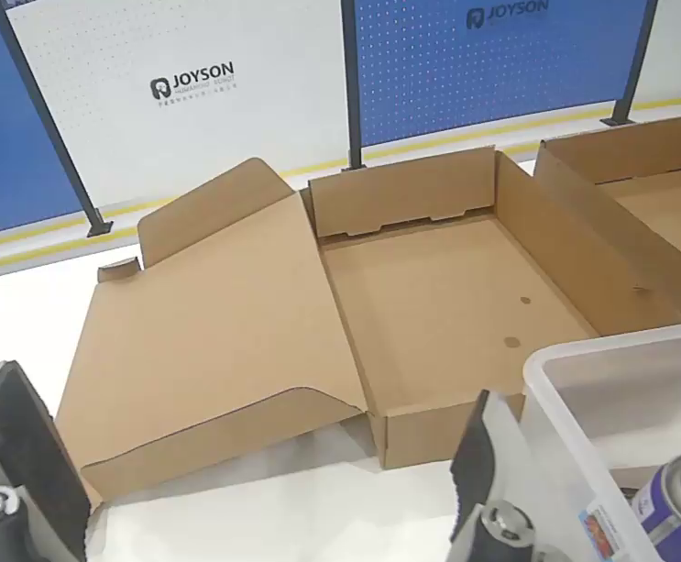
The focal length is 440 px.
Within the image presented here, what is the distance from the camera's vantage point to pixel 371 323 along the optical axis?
1.391 ft

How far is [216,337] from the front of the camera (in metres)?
0.36

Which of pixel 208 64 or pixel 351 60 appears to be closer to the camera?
pixel 208 64

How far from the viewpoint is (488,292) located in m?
0.45

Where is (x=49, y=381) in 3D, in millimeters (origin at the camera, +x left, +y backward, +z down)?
(288, -383, 95)

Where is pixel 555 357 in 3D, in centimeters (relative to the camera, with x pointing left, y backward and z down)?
(-11.6, -25.7, 4.2)

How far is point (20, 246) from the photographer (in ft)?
7.63

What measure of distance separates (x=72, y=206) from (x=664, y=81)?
3.26 metres

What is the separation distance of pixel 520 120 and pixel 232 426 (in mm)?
2863

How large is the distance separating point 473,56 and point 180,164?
1.55 meters

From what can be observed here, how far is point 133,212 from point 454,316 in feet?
8.06

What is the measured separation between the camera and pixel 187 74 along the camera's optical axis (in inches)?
85.44

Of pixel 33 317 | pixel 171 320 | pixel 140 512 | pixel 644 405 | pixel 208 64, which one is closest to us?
pixel 140 512

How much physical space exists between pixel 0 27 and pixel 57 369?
88.17 inches

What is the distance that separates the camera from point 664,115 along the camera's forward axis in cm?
268.8

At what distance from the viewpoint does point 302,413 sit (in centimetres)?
25.1

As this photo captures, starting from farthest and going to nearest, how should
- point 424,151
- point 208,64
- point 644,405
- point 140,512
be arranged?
1. point 424,151
2. point 208,64
3. point 644,405
4. point 140,512

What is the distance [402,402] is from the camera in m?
0.35

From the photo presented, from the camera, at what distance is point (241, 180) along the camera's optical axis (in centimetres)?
49.8

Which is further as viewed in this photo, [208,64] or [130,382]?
[208,64]

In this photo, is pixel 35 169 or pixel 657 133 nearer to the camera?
pixel 657 133

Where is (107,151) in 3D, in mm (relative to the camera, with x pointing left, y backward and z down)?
(1209, -2257, -694)

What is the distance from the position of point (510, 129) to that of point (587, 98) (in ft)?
1.33
